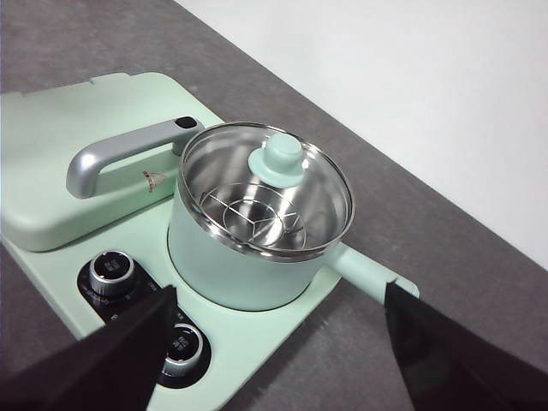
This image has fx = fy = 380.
1. Estimate depth: the lid at pixel (276,210). In m, please. Number only.
0.398
2. Which way is the lid at pixel (276,210) from the fingertips, left or right, and how far in m?
0.004 left
